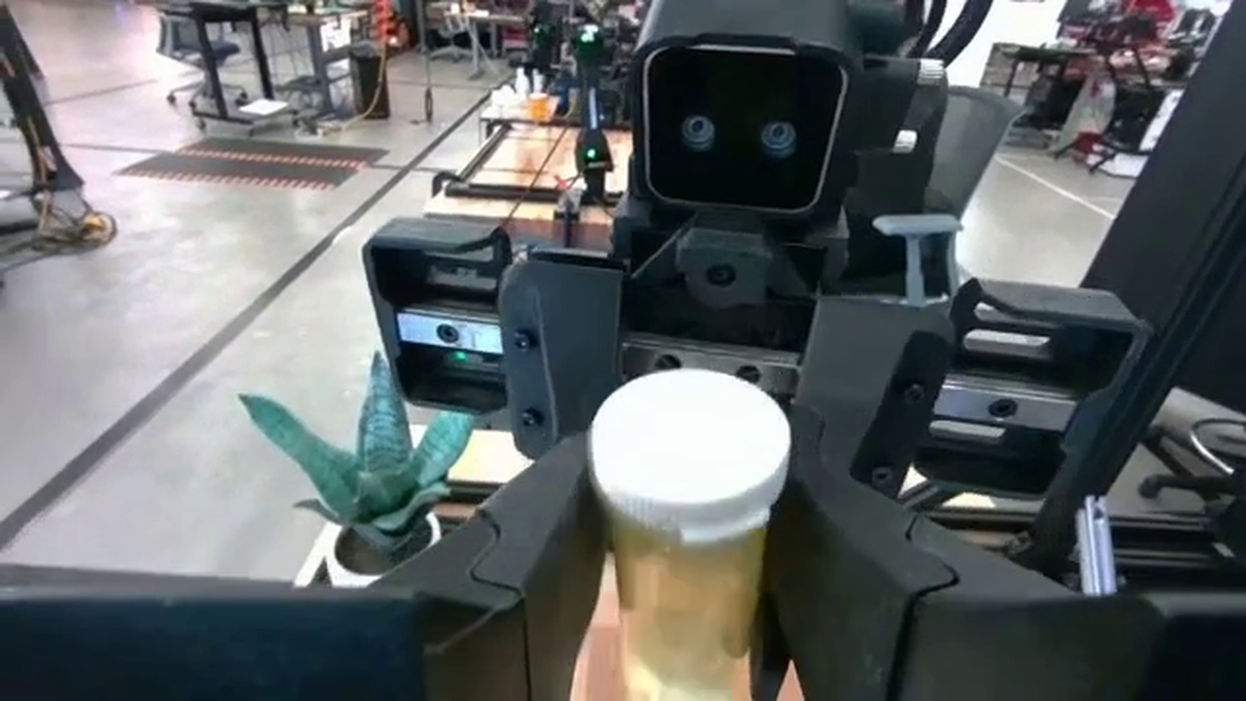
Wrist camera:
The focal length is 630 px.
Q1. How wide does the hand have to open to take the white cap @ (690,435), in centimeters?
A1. approx. 2.8 cm

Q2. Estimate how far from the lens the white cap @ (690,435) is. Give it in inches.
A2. approx. 3.7 in

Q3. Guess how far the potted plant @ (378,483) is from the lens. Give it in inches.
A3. approx. 19.2 in

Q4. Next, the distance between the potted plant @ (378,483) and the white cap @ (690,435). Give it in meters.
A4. approx. 0.450 m

